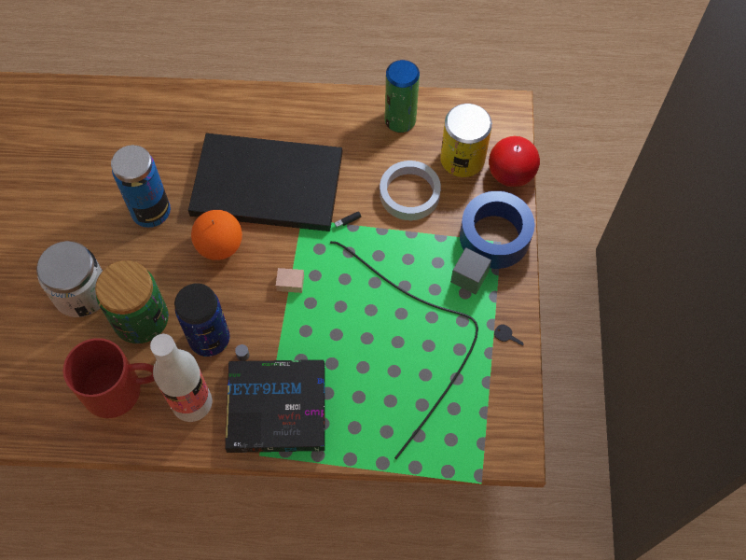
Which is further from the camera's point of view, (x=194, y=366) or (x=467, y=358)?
(x=467, y=358)

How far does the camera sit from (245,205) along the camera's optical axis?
1578 millimetres

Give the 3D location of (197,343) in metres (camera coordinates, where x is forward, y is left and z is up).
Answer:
(1.441, 0.256, -0.093)

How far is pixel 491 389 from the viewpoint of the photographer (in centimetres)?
147.1

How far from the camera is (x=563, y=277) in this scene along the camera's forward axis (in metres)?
2.22

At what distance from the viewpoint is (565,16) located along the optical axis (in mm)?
2531

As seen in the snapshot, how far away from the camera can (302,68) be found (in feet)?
8.06

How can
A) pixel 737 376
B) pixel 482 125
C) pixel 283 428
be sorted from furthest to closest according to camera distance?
pixel 482 125 → pixel 283 428 → pixel 737 376

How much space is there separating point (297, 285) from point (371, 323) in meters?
0.13

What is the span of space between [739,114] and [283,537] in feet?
3.87

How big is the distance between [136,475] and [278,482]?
290 millimetres

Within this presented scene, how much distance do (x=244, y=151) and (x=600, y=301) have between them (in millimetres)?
933

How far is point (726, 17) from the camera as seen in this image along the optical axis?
141.6 cm

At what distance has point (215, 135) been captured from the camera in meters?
1.63

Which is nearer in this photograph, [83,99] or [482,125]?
[482,125]

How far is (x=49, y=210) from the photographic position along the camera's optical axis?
1.60 meters

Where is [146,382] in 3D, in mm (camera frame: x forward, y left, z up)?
(1445, 330, -149)

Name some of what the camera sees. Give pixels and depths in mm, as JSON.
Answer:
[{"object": "jar", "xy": [70, 277], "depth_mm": 1437}, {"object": "bottle", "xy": [180, 380], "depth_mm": 1311}]
